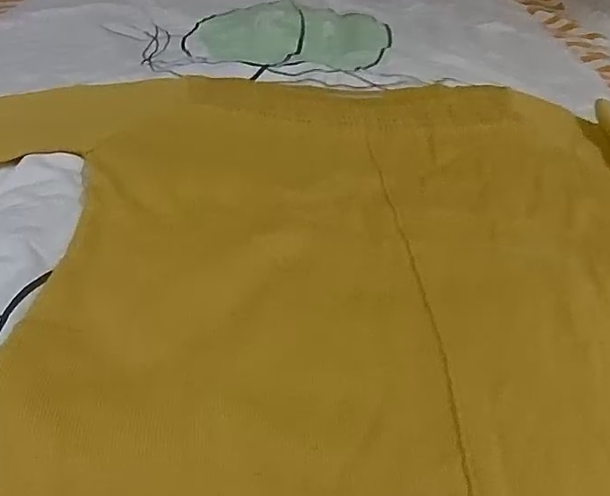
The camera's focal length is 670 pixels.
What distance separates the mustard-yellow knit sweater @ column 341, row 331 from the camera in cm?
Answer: 32.2 cm, roughly.
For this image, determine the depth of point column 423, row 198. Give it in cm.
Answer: Approximately 44.2 cm.
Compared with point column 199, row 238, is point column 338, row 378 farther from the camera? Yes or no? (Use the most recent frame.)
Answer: no
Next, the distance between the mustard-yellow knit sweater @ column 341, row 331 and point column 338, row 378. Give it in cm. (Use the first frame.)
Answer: 3.3 cm or so.
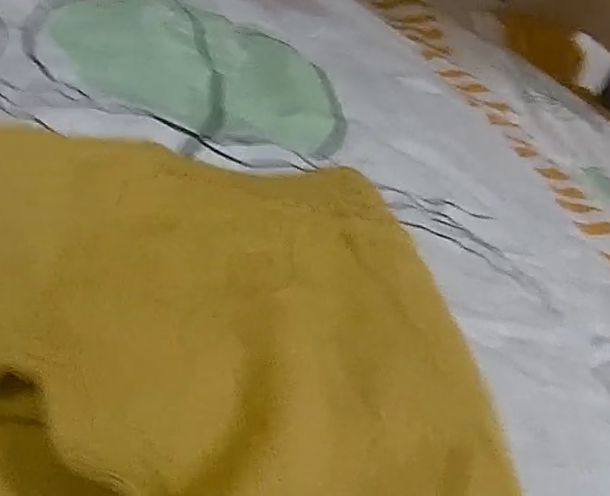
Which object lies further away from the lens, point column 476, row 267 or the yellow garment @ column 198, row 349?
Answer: My answer is point column 476, row 267.
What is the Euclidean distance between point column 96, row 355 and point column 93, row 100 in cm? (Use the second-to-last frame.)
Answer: Just about 32.1 cm.
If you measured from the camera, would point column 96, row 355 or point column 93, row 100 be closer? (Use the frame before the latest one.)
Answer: Point column 96, row 355 is closest.
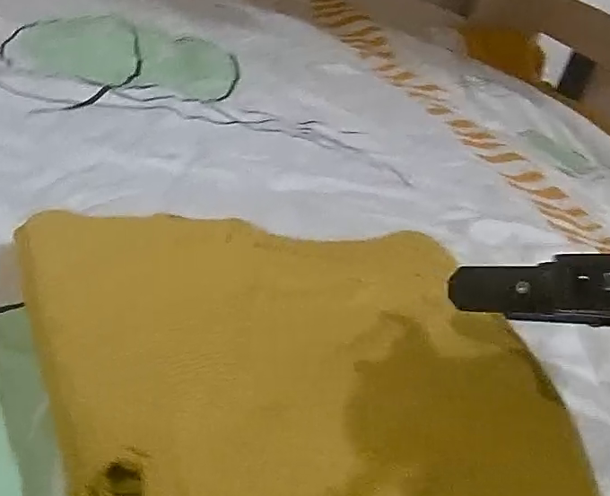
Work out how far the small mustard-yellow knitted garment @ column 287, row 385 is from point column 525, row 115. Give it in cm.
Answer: Approximately 90.4 cm.
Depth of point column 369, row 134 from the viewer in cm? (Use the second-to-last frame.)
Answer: The camera is 49.2 cm from point column 369, row 134.
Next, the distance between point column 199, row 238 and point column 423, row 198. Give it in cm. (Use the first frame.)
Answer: 15.5 cm or so.
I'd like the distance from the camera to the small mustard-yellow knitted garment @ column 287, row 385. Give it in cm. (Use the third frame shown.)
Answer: It's 22.1 cm away.
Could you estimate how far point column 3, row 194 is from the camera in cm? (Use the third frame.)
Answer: Roughly 32.6 cm from the viewpoint.
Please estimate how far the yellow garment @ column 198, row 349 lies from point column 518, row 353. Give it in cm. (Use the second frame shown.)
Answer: It's about 21.9 cm.
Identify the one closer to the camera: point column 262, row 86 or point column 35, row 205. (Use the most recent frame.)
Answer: It looks like point column 35, row 205 is nearer.
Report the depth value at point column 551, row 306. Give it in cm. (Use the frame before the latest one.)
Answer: Roughly 42.7 cm.
